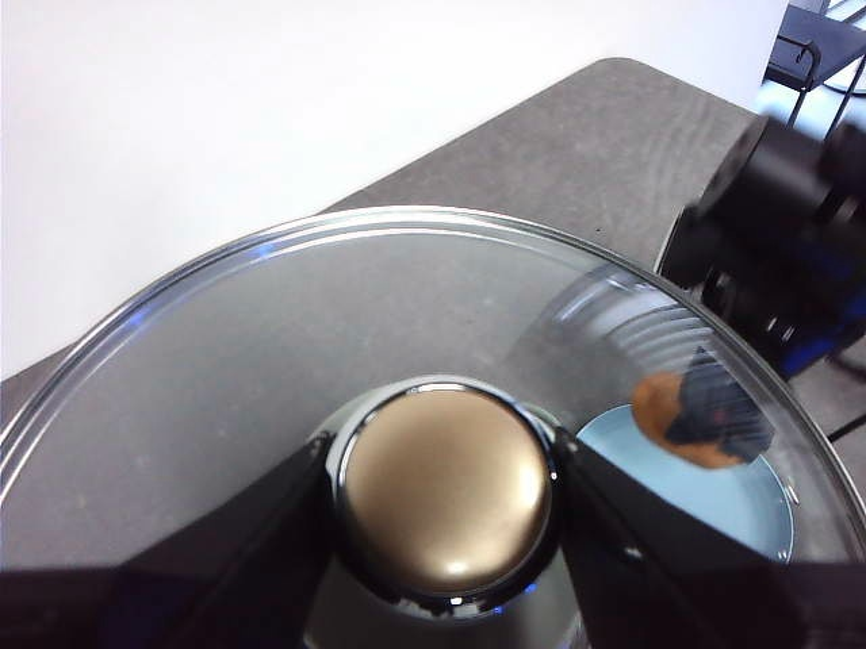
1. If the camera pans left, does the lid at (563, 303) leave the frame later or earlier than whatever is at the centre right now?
Earlier
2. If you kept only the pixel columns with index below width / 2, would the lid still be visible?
No
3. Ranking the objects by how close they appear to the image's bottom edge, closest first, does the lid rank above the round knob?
No
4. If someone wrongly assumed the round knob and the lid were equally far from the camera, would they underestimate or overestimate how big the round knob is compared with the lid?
Overestimate
